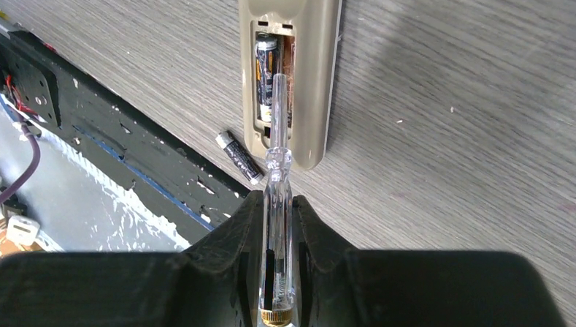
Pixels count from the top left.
Is the seated battery located at <266, 64> further away from the camera than the spot at <202, 249>? Return JSON.
Answer: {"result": true}
Distance of the spot at <517, 140> from the lens? Give it in millimetres. Return JSON.
Answer: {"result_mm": 132}
How far away from the viewer does the remote located at <310, 126> sit? Give it in millimetres. Return JSON.
Answer: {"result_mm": 159}
What is the depth value of the spot at <425, 50>? Give it in millimetres. Return JSON.
Answer: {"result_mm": 134}
Is the loose battery located at <239, 157> less than 110 millimeters from the camera? Return JSON.
Answer: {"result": false}
Say the depth of the spot at <464, 8>. Give it in millimetres. Return JSON.
Answer: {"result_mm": 121}
